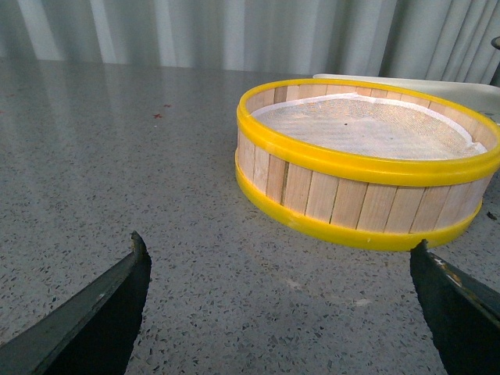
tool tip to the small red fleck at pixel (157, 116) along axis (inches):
13.7
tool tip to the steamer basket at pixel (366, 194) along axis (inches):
3.5
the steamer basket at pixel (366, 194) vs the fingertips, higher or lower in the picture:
higher
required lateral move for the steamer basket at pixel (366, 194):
right
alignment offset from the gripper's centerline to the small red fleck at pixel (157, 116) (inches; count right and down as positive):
[-5.3, 2.1]
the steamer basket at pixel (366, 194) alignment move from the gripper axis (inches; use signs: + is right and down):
[2.5, 1.2]
